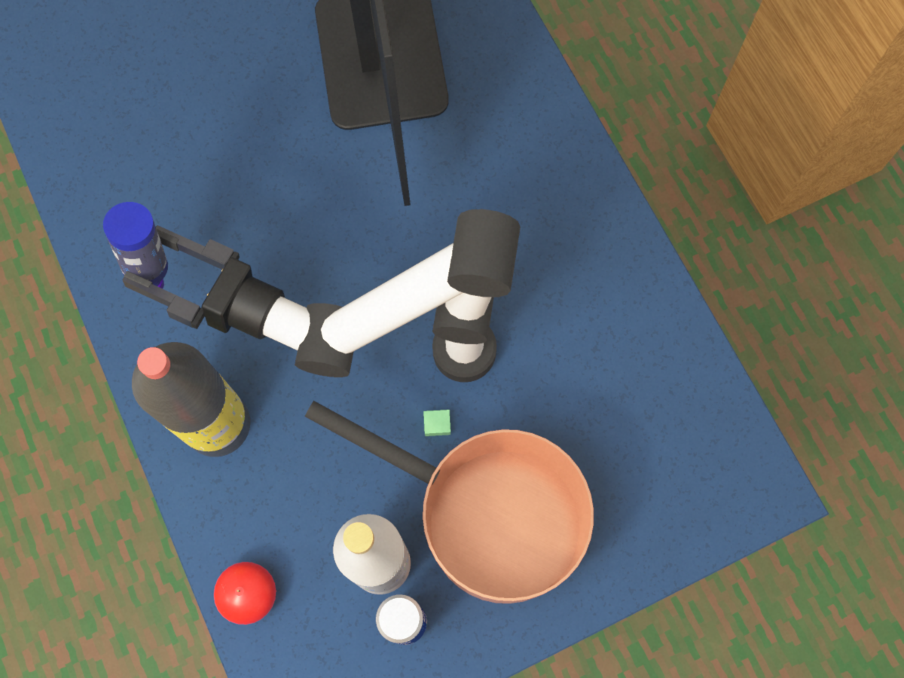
distance camera the spot at (162, 152)
Reply in plain English.
Answer:
Looking through the camera, the spot at (162, 152) is about 1.55 m away.
In this picture, how far from the camera is the bottle located at (190, 398)? Reply in plain English.
Answer:
Relative to the camera, the bottle located at (190, 398) sits at a depth of 1.20 m.
Please report the distance between the lens and the pot located at (493, 508). Reply in plain English.
Answer:
The distance between the camera and the pot located at (493, 508) comes out to 1.40 m.
In three-dimensional space, how far apart are the bottle located at (190, 398) and the spot at (343, 444)? Reply in plain English.
Answer:
The direct distance between the bottle located at (190, 398) and the spot at (343, 444) works out to 0.28 m.
